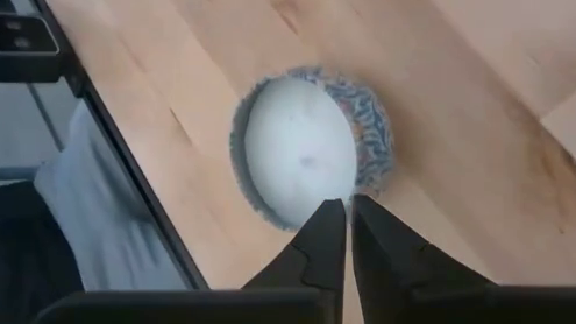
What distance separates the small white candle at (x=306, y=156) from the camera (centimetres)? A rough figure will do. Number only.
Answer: 13
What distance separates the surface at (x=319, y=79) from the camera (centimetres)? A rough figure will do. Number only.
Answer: 12
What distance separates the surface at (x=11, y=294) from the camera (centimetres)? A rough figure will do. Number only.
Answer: 68
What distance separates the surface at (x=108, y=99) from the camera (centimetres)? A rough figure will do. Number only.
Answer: 27
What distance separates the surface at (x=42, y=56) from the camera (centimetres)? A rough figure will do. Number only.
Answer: 27
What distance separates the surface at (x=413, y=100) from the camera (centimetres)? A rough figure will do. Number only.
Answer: 14
